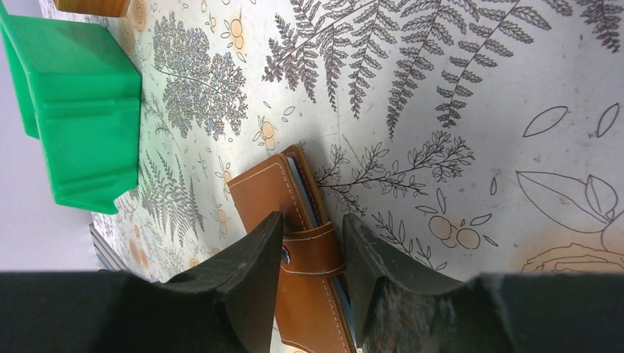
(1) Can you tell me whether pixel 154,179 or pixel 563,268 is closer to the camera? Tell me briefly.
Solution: It's pixel 563,268.
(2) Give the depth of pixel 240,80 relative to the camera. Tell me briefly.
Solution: About 18.7 centimetres.
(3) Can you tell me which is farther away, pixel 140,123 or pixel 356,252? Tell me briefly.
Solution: Pixel 140,123 is more distant.
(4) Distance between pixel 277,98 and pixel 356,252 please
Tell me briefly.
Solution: 9.8 centimetres or so.
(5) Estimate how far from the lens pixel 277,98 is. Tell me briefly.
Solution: Roughly 16.8 centimetres.
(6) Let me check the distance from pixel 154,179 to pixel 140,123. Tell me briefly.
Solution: My estimate is 5.7 centimetres.
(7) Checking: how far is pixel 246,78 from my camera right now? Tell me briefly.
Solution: 18.2 centimetres, roughly.
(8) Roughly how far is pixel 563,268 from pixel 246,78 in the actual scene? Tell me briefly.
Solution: Looks like 16.7 centimetres.
